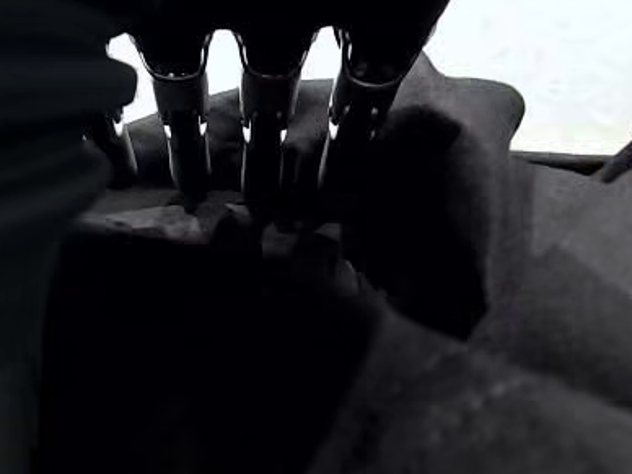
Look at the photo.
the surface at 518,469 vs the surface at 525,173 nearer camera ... The surface at 518,469
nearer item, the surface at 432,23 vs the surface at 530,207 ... The surface at 432,23
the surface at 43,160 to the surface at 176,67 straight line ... 0.045 m
